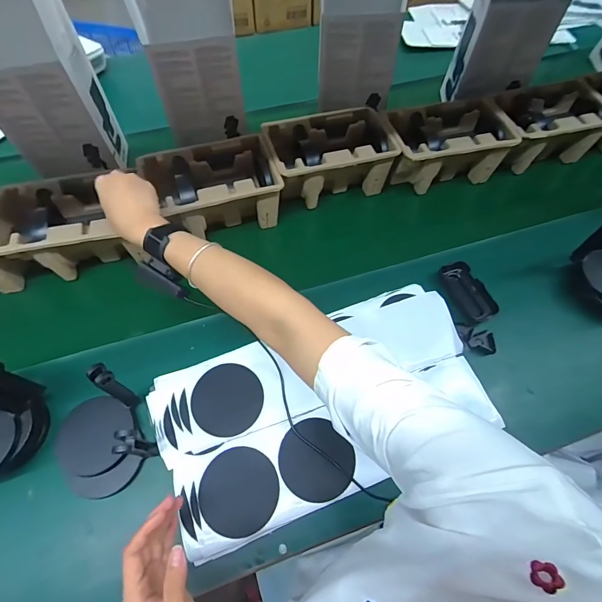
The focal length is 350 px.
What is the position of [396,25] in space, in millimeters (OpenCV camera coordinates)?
(169, -489, 621)

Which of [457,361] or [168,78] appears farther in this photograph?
[168,78]

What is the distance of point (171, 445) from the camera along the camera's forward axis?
0.451m

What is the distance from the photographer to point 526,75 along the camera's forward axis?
743 millimetres

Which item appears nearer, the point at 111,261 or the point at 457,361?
the point at 457,361

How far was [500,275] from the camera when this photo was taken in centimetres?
76.8

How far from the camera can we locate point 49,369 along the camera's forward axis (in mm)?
513

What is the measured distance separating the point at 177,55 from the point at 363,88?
0.363m

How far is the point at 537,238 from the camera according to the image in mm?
645

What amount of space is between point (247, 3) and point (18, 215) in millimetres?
1477

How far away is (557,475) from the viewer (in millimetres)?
203

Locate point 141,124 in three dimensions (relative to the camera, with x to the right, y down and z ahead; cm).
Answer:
(-45.6, -50.7, 100.4)

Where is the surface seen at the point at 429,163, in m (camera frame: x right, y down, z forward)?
(0.239, -0.257, 0.653)

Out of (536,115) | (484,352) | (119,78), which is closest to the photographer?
(484,352)

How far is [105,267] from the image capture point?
0.637m

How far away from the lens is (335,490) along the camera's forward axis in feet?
1.383

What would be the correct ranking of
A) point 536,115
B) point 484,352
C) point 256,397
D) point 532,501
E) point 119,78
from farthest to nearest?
point 119,78, point 536,115, point 484,352, point 256,397, point 532,501

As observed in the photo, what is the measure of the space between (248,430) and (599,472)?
84.3 centimetres

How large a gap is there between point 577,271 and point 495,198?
0.277 meters

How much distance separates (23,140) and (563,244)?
37.42 inches

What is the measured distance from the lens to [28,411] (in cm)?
46.2

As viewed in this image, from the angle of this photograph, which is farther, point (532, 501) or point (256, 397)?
point (256, 397)

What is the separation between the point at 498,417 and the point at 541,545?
337 mm
